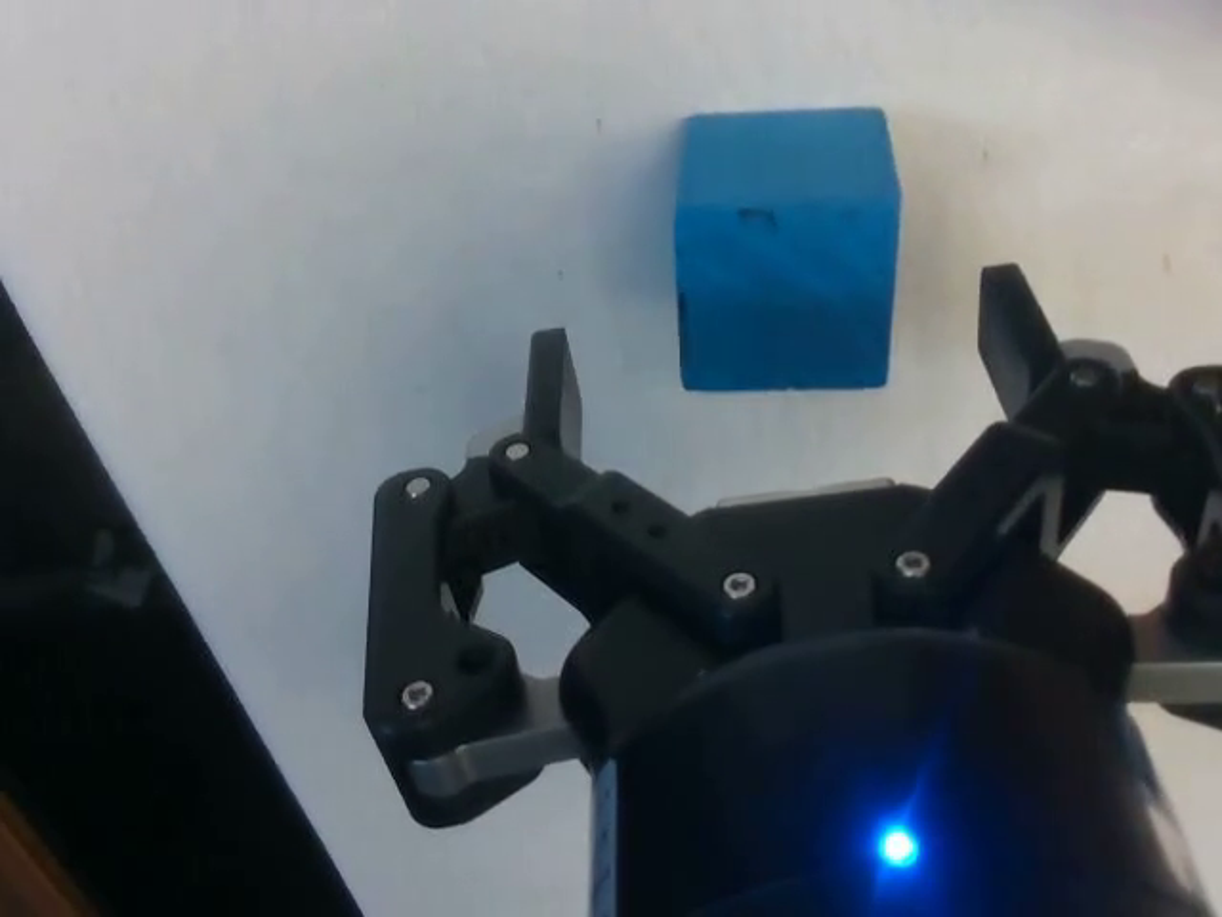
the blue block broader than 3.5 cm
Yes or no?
yes
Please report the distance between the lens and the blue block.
24.5 cm
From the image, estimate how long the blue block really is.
6.8 cm
